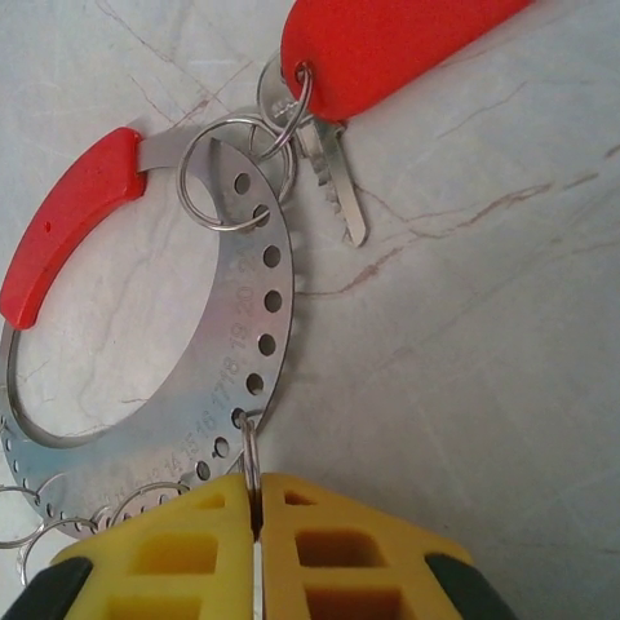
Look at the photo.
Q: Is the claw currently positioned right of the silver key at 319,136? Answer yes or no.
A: No.
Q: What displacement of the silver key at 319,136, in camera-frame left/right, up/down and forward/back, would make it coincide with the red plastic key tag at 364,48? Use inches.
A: Right: 0.2 inches / up: 0.4 inches / back: 0.5 inches.
